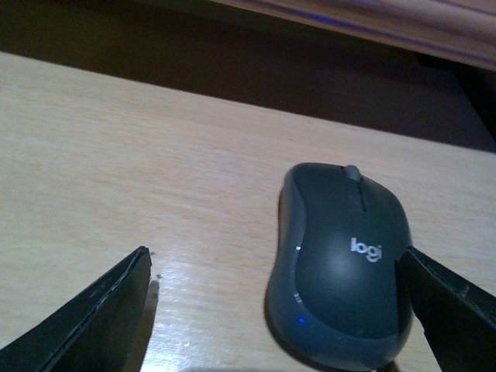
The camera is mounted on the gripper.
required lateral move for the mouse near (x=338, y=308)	right
